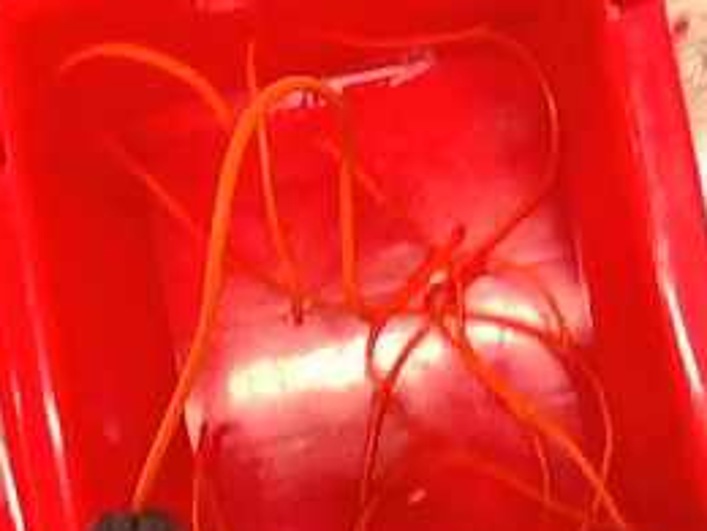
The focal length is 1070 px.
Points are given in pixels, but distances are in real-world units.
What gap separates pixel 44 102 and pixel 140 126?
0.057 metres

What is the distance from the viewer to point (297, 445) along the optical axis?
0.837 feet

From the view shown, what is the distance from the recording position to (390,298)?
257 mm

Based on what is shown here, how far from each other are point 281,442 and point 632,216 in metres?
0.105

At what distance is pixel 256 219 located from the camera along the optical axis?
26.2 centimetres

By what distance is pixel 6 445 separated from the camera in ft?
0.608

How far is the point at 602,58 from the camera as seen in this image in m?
0.187

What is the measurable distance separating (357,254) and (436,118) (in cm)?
3.6

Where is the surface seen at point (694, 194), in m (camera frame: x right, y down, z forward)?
(0.051, -0.010, 0.179)

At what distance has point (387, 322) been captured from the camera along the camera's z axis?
0.256 m

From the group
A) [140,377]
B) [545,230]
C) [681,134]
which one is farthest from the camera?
[545,230]

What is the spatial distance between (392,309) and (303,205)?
3.3 centimetres

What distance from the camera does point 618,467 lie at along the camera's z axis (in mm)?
242

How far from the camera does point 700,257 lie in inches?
6.99

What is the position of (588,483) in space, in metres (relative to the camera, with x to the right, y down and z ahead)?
(0.052, 0.049, 0.247)

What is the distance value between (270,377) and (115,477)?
0.065m

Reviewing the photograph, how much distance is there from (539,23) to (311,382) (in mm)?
93

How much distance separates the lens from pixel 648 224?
18.0cm

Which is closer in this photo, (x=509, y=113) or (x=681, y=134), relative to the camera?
(x=681, y=134)

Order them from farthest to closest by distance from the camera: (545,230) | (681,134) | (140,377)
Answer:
(545,230) > (140,377) > (681,134)

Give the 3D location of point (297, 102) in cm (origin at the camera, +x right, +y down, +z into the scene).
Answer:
(-1.4, -3.9, 26.4)

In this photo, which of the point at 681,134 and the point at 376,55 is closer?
the point at 681,134
